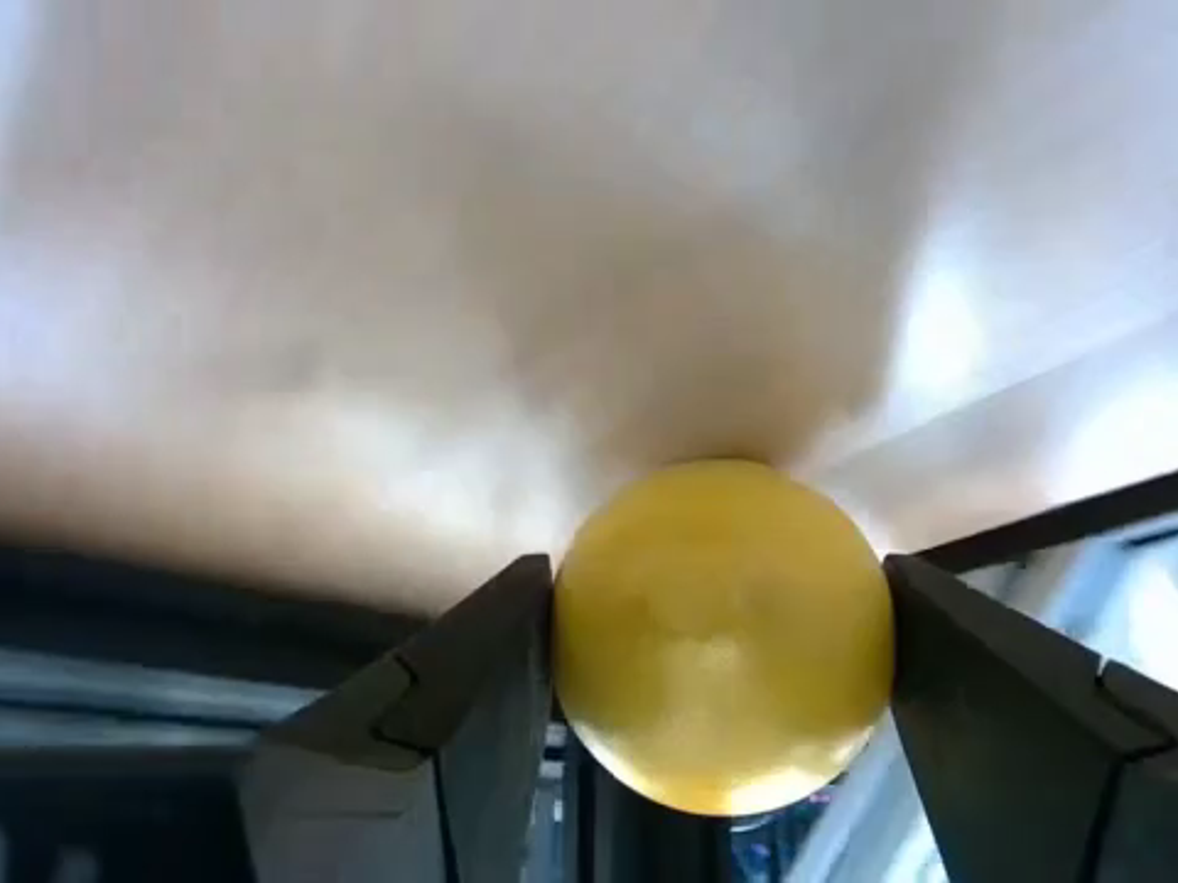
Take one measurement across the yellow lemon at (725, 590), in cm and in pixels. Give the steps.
Actual span ≈ 4.1 cm
Edge pixels: (725, 459), (725, 815)
Span in pixels = 815 - 459 = 356 px
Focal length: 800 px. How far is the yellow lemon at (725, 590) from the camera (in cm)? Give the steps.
Depth = focal length × actual span / span in pixels = 800 × 4.1 / 356 = 9.2 cm
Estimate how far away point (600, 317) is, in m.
0.081
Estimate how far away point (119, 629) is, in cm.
12.7
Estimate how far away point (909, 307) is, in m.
0.083
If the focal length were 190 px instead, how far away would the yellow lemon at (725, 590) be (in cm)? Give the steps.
Depth = focal length × actual span / span in pixels = 190 × 4.1 / 356 = 2.2 cm
